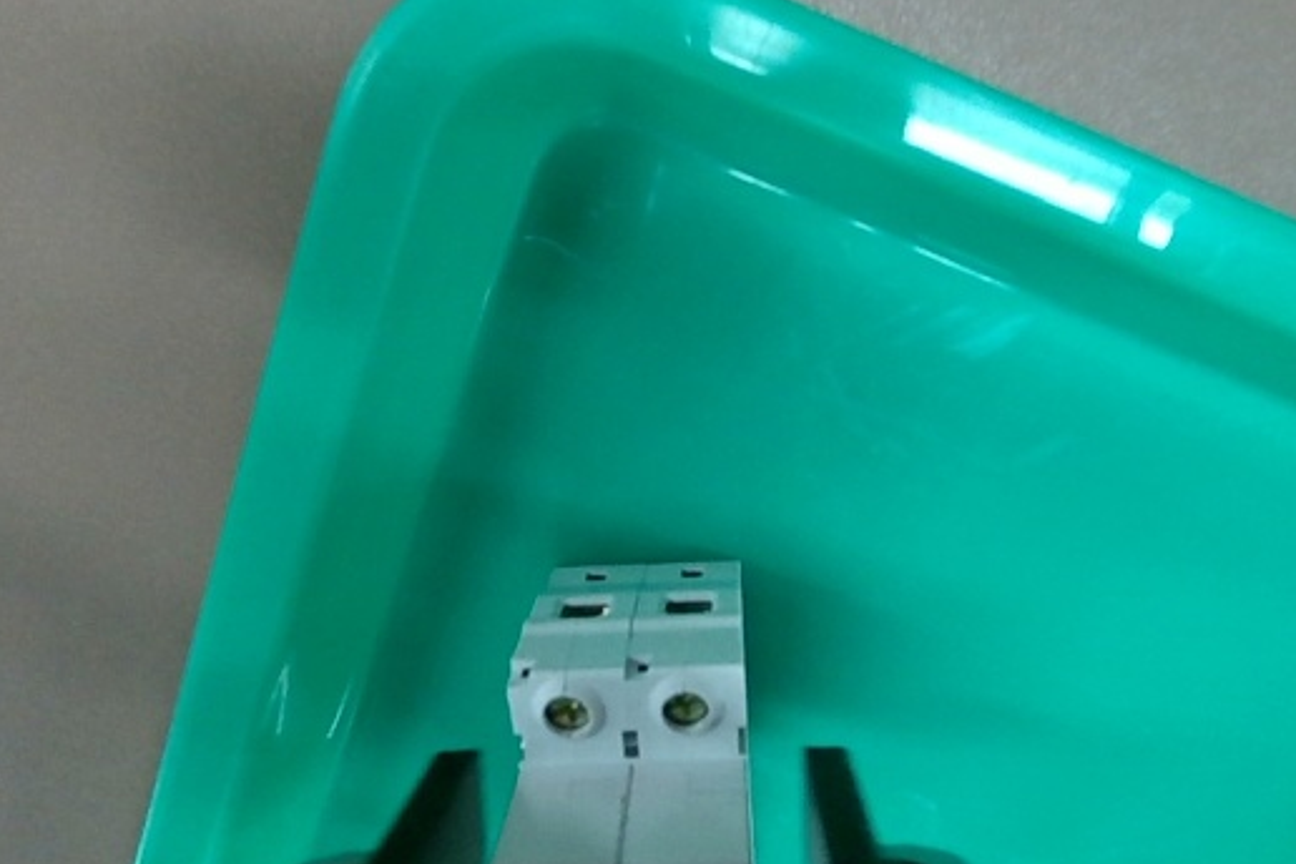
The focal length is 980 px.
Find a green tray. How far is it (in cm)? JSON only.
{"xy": [523, 51], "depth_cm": 13.6}
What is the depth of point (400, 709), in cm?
19.4
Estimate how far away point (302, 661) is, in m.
0.17
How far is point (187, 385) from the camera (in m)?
0.17
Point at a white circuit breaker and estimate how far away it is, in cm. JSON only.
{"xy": [634, 802], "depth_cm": 13.7}
